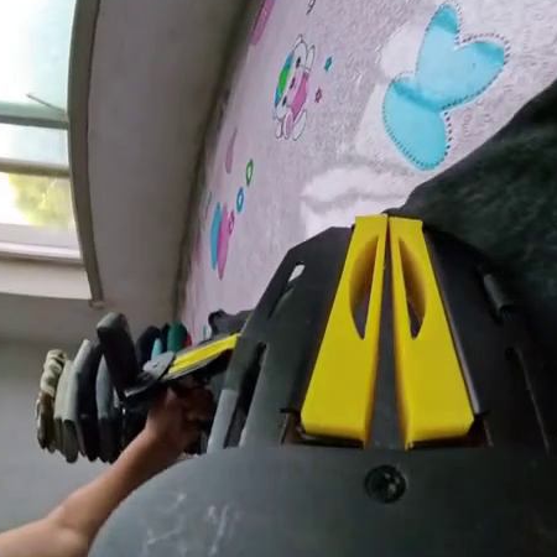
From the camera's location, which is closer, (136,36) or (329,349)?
(329,349)

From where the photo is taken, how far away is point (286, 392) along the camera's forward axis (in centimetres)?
7.0

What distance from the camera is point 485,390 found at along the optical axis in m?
0.060

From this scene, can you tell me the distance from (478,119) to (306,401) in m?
0.167

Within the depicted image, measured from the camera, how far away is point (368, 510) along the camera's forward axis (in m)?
0.046

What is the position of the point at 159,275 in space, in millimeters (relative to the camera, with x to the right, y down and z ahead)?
(-647, -2, 1881)

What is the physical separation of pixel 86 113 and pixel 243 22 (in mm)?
622

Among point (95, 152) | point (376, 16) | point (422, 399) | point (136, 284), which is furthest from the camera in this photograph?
point (136, 284)

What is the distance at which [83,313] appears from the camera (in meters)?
1.916

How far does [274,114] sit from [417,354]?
0.483 meters

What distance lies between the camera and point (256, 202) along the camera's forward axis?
0.535 metres

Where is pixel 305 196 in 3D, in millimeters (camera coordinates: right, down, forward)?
(27, -87, 364)

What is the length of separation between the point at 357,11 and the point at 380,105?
0.130m

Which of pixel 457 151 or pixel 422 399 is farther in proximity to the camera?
pixel 457 151

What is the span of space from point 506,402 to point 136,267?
1897 millimetres

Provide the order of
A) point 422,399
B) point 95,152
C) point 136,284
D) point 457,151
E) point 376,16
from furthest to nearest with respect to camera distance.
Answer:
point 136,284 → point 95,152 → point 376,16 → point 457,151 → point 422,399

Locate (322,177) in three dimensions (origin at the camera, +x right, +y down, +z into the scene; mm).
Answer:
(40, -97, 326)

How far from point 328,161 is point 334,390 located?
0.278 meters

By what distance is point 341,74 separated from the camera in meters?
0.292

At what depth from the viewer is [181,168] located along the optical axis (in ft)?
4.431

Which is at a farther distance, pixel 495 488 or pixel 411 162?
pixel 411 162

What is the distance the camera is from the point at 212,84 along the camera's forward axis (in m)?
1.076

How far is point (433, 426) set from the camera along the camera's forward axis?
5.9cm
